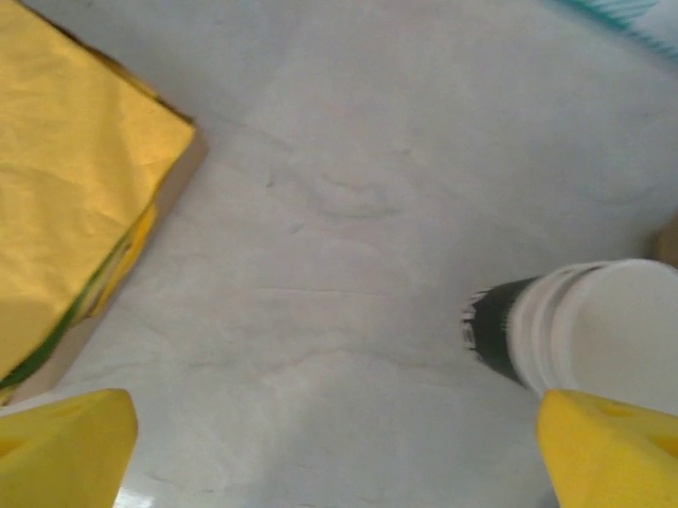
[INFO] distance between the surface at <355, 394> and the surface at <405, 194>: 6.5 inches
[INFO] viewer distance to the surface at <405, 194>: 13.5 inches
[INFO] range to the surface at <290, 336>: 12.5 inches
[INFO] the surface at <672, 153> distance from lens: 15.2 inches
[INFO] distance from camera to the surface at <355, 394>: 12.6 inches
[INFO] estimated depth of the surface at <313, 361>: 12.5 inches
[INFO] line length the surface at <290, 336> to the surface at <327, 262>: 2.5 inches
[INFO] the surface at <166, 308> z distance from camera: 12.0 inches
